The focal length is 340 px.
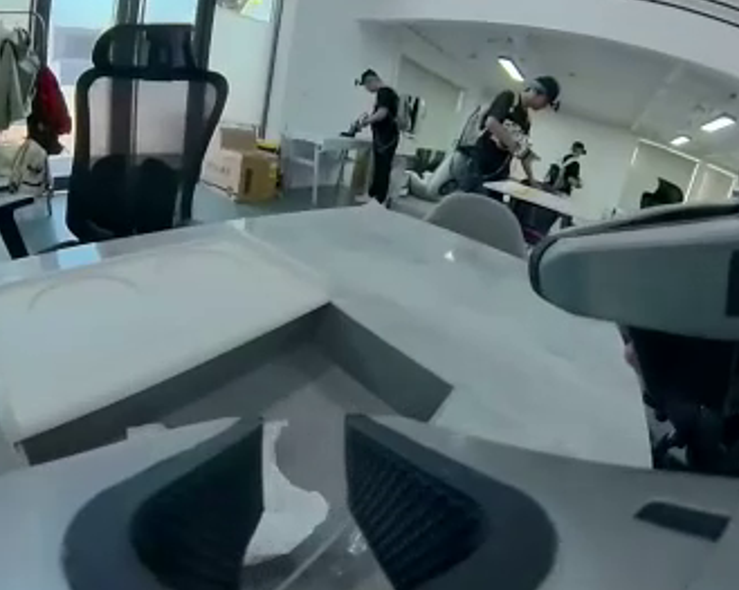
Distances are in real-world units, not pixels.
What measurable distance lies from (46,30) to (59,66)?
12.80 inches

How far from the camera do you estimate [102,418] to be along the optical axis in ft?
0.469

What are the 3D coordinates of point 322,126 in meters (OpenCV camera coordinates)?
(-0.557, -2.155, 3.976)

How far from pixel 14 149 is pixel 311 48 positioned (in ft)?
10.693

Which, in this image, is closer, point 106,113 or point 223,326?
point 223,326

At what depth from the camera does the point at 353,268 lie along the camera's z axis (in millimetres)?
529

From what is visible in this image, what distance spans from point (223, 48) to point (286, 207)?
1.919 m

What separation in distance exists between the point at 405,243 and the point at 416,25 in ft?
14.965

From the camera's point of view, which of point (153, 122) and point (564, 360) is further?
point (153, 122)

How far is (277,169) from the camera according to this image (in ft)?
11.174

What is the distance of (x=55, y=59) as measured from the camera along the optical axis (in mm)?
1595

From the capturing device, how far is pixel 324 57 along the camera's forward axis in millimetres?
3500

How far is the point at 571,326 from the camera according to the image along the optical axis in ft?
1.701

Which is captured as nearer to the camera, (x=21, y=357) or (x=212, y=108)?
(x=21, y=357)

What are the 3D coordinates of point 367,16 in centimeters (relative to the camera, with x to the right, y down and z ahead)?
(10.6, -360.9, 360.0)

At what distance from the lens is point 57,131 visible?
1.618 metres

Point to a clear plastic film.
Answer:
(313, 552)

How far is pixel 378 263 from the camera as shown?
567 mm
